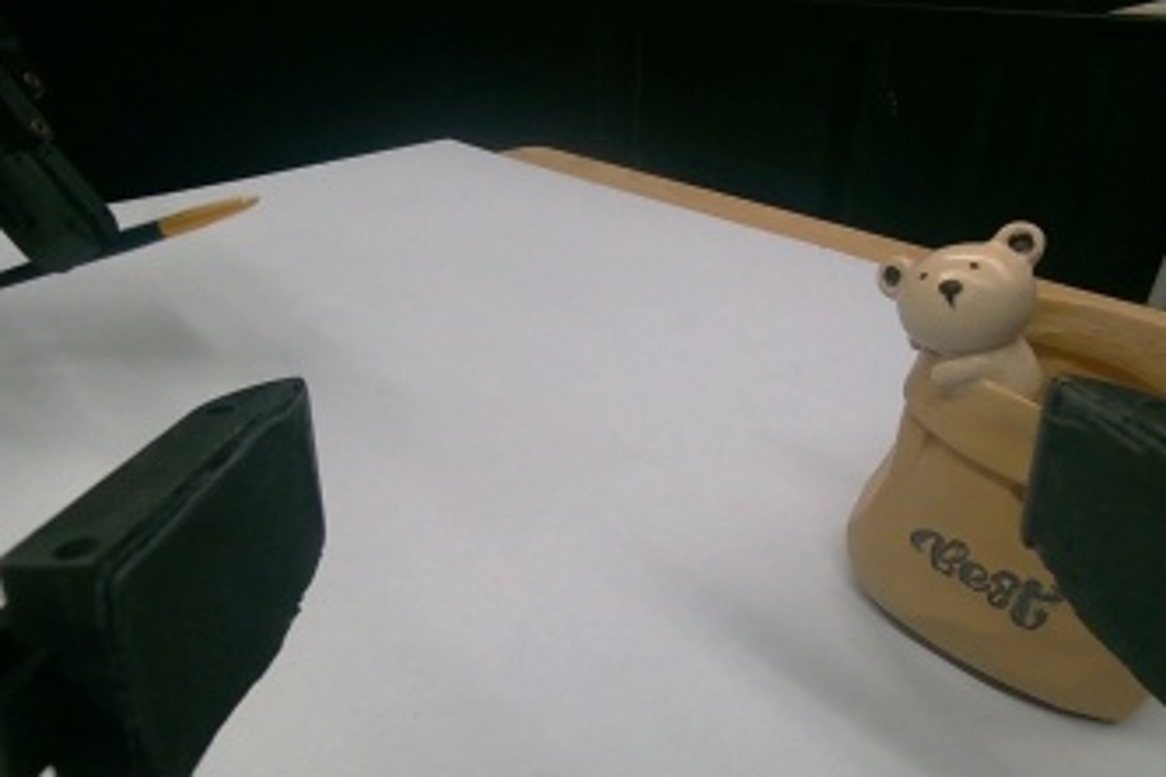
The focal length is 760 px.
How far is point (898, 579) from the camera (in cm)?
19.5
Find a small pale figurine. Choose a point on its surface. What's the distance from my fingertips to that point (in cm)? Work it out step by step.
Where the fingertips would meet: pixel (661, 401), depth ≈ 11.2 cm
Small pale figurine: pixel (961, 292), depth ≈ 16.0 cm
Forward = object depth - fingertip depth = 16.0 - 11.2 = 4.8 cm
Right of the fingertips ≈ 6.7 cm
Down from the fingertips ≈ -2.0 cm
Total distance = √(forward² + right² + down²) = √(4.8² + 6.7² + (-2.0)²) = 8.5 cm
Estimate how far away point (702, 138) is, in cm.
147.8
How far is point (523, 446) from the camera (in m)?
0.280
